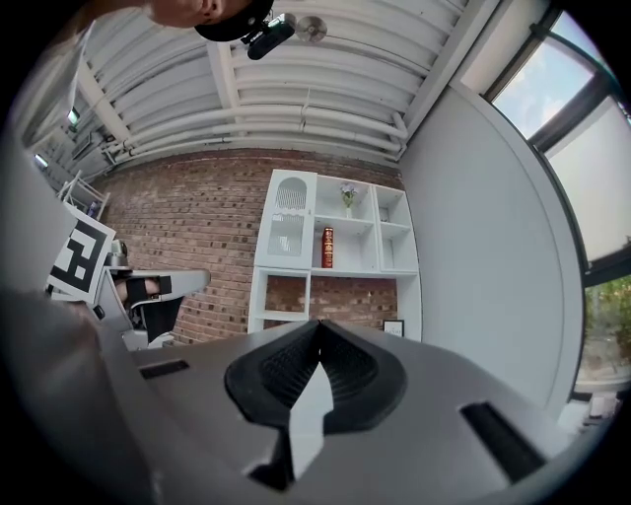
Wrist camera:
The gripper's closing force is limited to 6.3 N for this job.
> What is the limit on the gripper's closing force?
6.3 N.
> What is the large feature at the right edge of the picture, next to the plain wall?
A window.
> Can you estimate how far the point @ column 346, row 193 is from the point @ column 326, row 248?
40 cm
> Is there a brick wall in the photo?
Yes, there is.
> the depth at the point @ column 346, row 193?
96 cm
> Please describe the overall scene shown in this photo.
The fisheye view shows an indoor space with a brick wall, a white ceiling with exposed pipes, and a tall window on the right. A white shelving unit holding a red cylindrical container and a vase of flowers stands against the bricks. The gripper fills the foreground, and part of a person wearing a dark cap is visible at the top.
